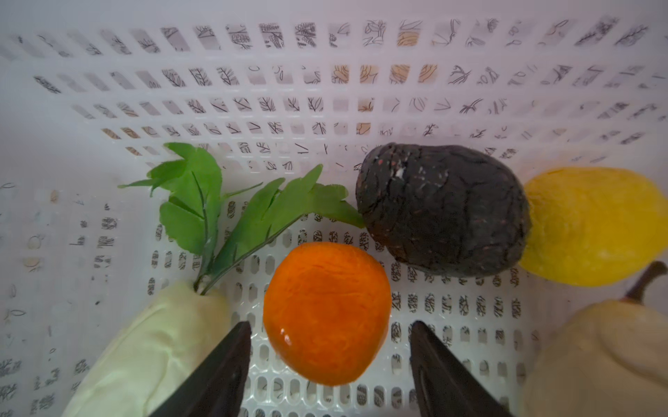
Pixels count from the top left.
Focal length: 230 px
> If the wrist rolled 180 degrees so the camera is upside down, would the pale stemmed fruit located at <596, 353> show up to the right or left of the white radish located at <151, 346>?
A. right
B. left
B
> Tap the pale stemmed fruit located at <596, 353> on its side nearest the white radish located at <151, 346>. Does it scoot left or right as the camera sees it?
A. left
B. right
B
